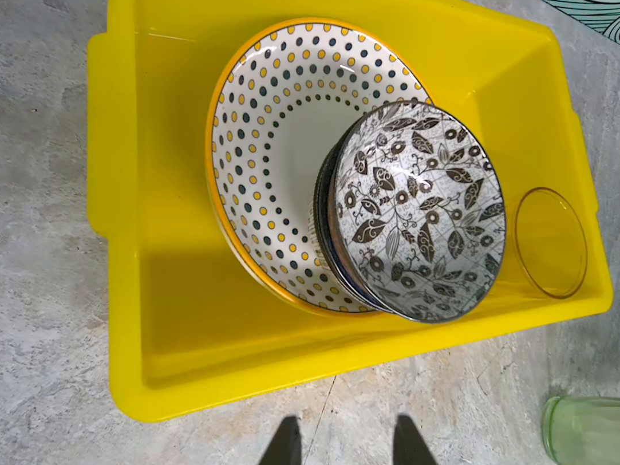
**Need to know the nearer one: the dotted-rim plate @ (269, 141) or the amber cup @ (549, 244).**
the dotted-rim plate

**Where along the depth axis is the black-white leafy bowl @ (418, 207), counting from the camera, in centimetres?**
25.9 cm

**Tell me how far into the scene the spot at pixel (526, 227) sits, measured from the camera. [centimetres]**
36.4 cm

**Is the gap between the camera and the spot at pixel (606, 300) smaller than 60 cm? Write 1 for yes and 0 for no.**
1

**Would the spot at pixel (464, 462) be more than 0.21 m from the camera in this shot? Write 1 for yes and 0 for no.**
1

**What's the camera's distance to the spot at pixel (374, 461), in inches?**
12.2 in

